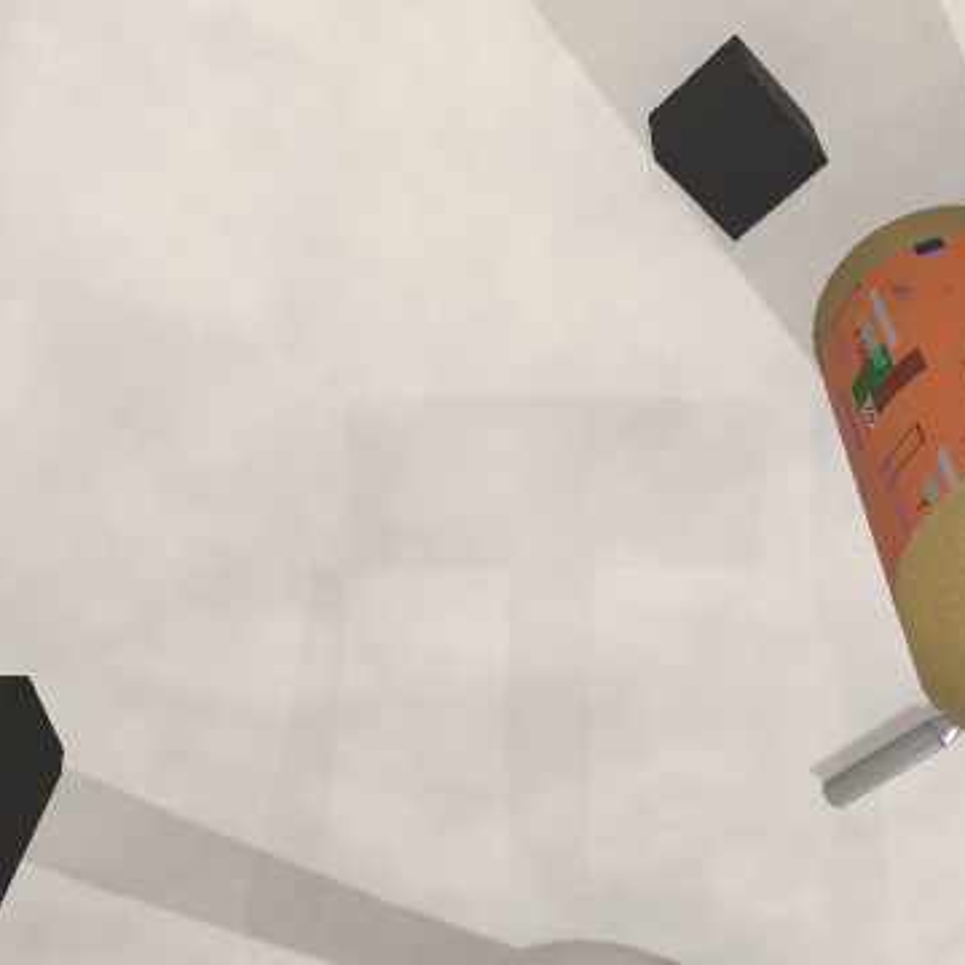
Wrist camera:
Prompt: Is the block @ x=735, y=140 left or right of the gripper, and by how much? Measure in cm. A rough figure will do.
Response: Right 2 centimeters.

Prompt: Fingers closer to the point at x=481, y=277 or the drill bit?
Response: The point at x=481, y=277.

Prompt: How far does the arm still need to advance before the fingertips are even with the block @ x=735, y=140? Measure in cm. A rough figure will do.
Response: 16 centimeters.

